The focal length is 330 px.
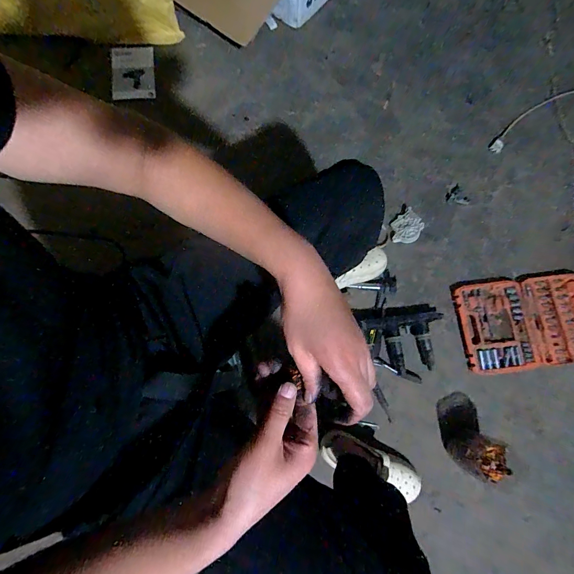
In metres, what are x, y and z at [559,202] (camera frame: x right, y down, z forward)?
(0.875, -0.271, 1.044)

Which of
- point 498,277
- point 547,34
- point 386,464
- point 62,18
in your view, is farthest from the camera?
point 547,34

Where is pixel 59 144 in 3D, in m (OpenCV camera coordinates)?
(-0.174, -0.110, 0.250)

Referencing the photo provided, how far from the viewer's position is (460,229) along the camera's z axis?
38.76 inches

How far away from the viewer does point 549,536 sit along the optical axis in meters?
0.771

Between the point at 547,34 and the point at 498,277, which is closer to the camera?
the point at 498,277

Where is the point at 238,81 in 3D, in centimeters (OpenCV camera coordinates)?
(-18.1, -75.8, 120.0)

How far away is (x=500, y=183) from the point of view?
41.33 inches

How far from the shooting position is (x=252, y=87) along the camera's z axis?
3.887 feet

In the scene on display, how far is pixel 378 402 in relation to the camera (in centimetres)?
85.9

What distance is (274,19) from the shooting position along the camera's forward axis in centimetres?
115.4

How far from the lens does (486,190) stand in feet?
3.385

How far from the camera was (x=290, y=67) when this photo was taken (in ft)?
3.862

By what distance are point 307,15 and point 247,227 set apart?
122.2 centimetres

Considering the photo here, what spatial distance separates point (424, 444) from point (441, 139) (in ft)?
3.085

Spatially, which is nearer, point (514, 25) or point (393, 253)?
point (393, 253)

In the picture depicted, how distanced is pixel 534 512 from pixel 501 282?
22.68 inches

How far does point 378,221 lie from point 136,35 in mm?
1126

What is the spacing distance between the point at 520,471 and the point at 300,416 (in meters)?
0.825

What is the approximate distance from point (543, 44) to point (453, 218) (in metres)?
0.811

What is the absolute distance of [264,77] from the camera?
1180mm

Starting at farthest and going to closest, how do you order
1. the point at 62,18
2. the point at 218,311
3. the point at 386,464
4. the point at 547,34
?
the point at 547,34 > the point at 62,18 > the point at 386,464 > the point at 218,311

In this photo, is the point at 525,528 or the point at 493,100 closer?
the point at 525,528
